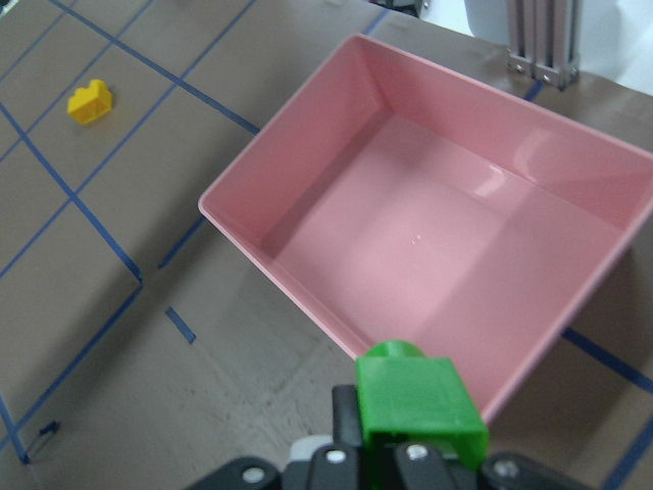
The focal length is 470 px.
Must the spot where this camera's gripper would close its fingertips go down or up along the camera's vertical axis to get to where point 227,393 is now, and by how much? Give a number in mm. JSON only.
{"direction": "down", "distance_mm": 94}

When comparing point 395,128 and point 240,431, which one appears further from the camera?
point 395,128

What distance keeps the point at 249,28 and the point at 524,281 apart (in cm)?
56.7

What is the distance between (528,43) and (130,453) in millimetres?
582

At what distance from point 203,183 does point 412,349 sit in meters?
0.514

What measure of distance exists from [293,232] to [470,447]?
1.383 ft

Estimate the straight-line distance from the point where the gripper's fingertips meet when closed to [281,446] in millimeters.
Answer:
314

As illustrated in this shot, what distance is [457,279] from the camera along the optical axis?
442 millimetres

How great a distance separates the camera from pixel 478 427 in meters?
0.124

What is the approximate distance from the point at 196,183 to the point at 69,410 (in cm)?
31.3

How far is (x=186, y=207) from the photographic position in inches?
24.36

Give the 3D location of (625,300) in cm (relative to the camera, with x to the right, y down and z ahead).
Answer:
(24.2, 4.5, 38.5)

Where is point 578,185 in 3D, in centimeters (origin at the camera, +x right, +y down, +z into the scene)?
(21.1, -5.1, 40.2)

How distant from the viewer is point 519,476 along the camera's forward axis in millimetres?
102

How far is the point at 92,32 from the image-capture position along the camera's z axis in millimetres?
913

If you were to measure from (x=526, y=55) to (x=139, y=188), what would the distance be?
0.518 meters

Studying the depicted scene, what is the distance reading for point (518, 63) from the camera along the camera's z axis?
19.56 inches

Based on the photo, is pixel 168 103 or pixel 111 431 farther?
pixel 168 103

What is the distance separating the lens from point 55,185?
74.8 centimetres

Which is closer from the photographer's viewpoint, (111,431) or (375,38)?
(111,431)

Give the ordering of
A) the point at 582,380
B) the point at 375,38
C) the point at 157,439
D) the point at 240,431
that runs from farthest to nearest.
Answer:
1. the point at 375,38
2. the point at 157,439
3. the point at 240,431
4. the point at 582,380

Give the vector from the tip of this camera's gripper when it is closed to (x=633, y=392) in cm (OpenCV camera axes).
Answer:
(21.9, 5.4, 19.8)

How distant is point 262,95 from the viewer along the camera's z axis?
657mm

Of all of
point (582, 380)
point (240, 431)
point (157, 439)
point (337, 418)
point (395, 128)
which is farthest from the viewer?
point (395, 128)

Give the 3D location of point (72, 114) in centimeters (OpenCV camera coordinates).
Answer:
(-41.9, -21.3, 77.6)

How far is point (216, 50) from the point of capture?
2.425 feet

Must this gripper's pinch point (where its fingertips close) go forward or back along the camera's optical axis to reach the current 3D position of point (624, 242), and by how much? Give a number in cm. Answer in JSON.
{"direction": "forward", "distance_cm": 16.9}
